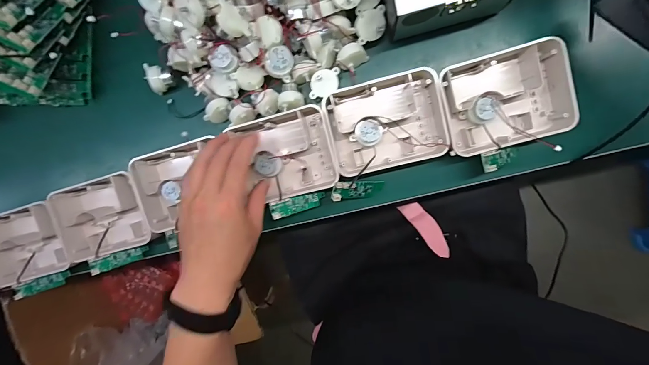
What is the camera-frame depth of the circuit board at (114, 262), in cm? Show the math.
Edge pixels: (89, 268), (149, 249)
Real size across the view: about 8.7 cm
Size in pixels = sqrt((149 - 89)^2 + (268 - 249)^2) = 63 px
Focal length: about 310 px
Distance from the camera = focal length * real size / size in pixels = 310 * 8.7 / 63 = 42.8 cm
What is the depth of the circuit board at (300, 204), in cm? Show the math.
Edge pixels: (269, 211), (326, 195)
Real size across the view: about 7.3 cm
Size in pixels = sqrt((326 - 269)^2 + (211 - 195)^2) = 59 px
Distance from the camera = focal length * real size / size in pixels = 310 * 7.3 / 59 = 38.4 cm
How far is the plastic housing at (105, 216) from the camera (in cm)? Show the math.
Edge pixels: (56, 230), (138, 204)
Real size across the view: about 12.0 cm
Size in pixels = sqrt((138 - 56)^2 + (230 - 204)^2) = 86 px
Distance from the camera = focal length * real size / size in pixels = 310 * 12.0 / 86 = 43.3 cm
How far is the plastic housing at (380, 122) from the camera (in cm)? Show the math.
Edge pixels: (332, 134), (444, 109)
Real size across the view: about 13.5 cm
Size in pixels = sqrt((444 - 332)^2 + (134 - 109)^2) = 115 px
Distance from the camera = focal length * real size / size in pixels = 310 * 13.5 / 115 = 36.4 cm
